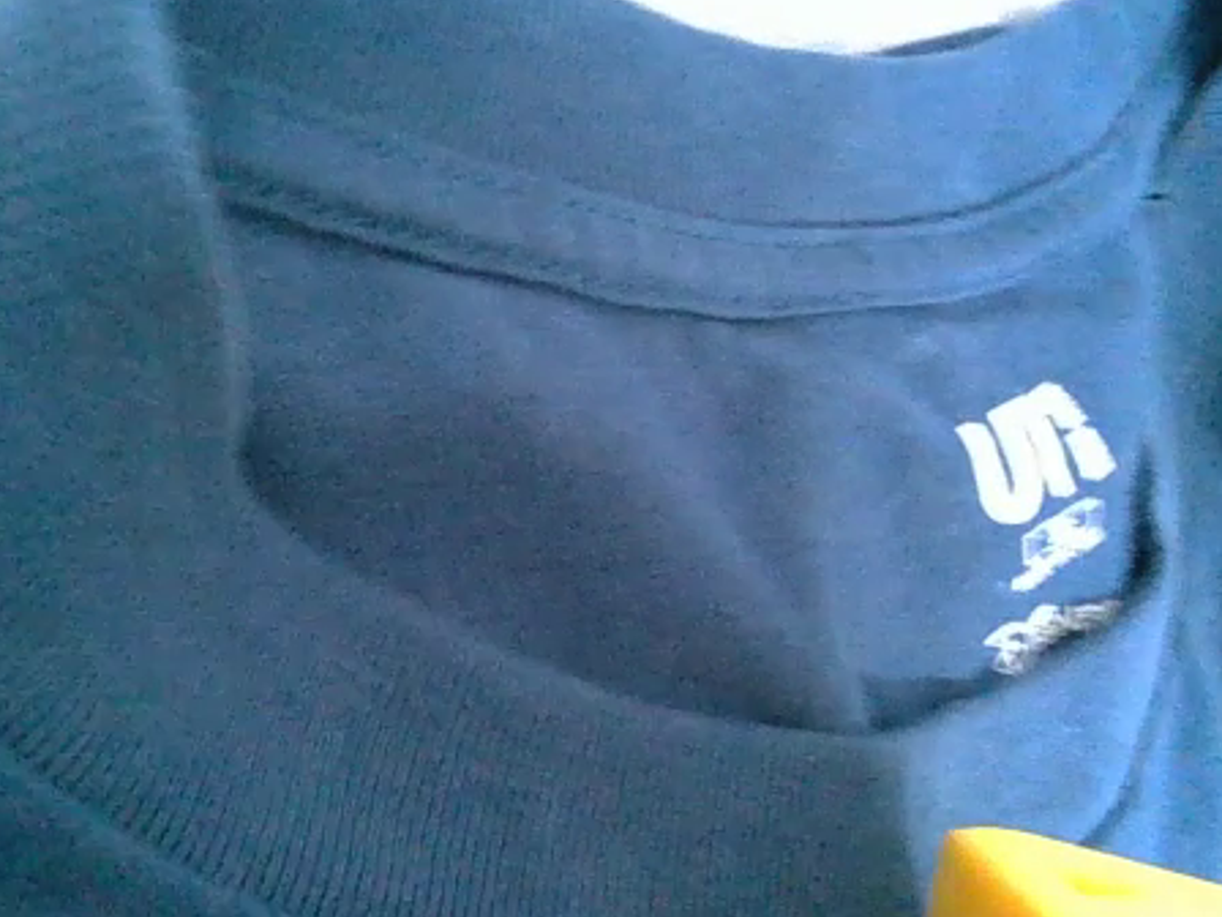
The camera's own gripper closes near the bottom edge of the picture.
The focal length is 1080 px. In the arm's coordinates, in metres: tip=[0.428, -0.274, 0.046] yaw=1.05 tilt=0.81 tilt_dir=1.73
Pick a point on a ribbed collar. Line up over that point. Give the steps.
Ribbed collar: at (55, 222)
Going straight down, the gripper lands at: (404, 825)
Gap right in the picture ≈ -0.038 m
Gap up in the picture ≈ 0.054 m
Picture right, in the arm's axes = (cos(yaw), sin(yaw)) = (cos(1.05), sin(1.05)) = (0.498, 0.867)
Picture up, in the arm's axes = (-sin(yaw), cos(yaw)) = (-0.867, 0.498)
Move = gap right · picture right + gap up · picture up = -0.038 · (0.498, 0.867) + 0.054 · (-0.867, 0.498) = (-0.066, -0.006) m
Goal = tip + move = (0.428, -0.274) + (-0.066, -0.006) = (0.362, -0.280) m
Distance to move = √((-0.066)² + (-0.006)²) = 0.066 m
Lined up before the move (within 0.02 m)? 0.066 ≥ 0.02, so no
